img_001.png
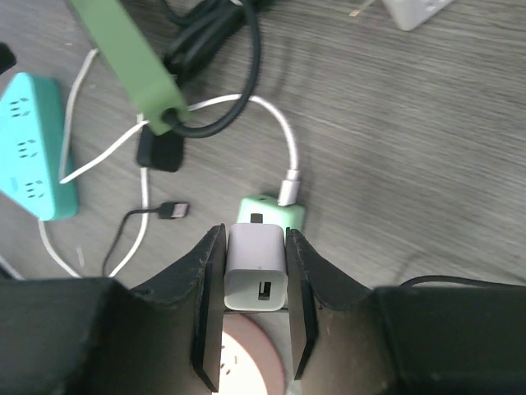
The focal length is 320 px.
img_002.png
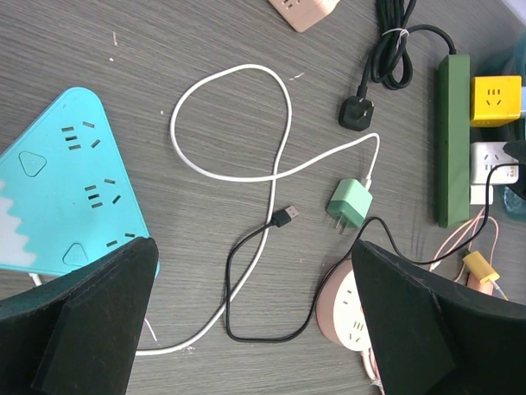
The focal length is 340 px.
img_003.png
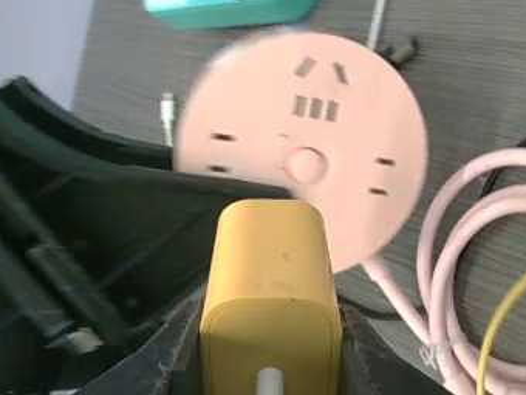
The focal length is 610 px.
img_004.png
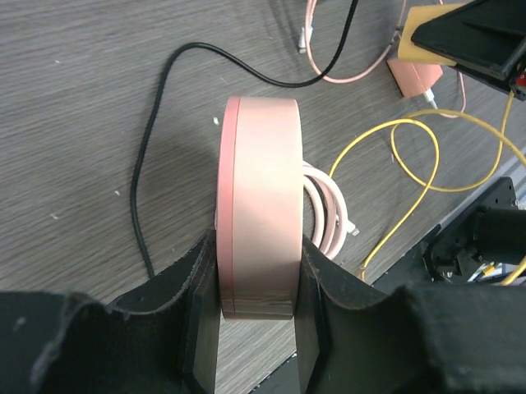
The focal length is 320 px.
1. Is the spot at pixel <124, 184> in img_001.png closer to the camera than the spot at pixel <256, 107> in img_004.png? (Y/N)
N
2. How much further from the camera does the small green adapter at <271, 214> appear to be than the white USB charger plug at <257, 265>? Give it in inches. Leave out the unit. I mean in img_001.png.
3.4
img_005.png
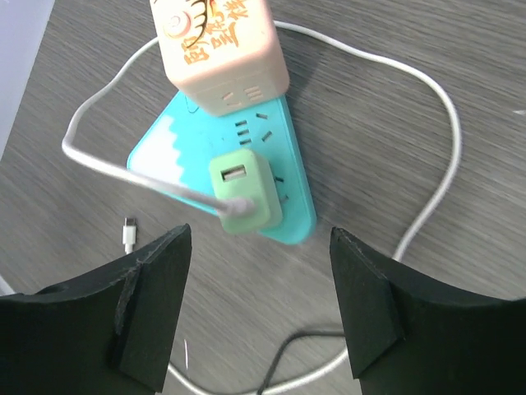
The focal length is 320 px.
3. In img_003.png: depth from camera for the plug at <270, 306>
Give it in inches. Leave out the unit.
4.5
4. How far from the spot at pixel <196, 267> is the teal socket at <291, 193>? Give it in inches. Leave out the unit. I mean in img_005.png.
4.5
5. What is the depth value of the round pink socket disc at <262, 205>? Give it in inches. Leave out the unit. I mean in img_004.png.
4.0
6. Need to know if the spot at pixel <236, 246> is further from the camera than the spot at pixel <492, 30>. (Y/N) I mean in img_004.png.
N
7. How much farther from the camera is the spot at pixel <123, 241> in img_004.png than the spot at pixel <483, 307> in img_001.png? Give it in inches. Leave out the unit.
6.4
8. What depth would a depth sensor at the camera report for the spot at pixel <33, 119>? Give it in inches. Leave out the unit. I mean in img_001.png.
12.5
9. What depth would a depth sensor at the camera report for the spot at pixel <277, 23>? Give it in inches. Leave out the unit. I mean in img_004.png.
9.8
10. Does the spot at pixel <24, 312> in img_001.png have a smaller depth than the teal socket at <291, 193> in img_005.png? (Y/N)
Y
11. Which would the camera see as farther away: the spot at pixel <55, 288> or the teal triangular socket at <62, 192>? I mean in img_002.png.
teal triangular socket at <62, 192>
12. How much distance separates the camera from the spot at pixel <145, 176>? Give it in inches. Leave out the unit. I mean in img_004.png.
7.9
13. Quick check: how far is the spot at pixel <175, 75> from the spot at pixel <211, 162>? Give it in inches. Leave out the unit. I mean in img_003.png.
11.2
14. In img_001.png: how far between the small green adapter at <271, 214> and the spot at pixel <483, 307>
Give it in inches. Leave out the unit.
7.0
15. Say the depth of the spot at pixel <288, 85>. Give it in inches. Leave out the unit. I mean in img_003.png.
9.1
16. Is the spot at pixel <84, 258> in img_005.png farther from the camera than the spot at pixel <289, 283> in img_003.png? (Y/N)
Y
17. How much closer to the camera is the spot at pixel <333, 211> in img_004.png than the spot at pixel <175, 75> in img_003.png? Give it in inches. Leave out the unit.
9.4
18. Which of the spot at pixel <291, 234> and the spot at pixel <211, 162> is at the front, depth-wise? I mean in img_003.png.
spot at pixel <291, 234>
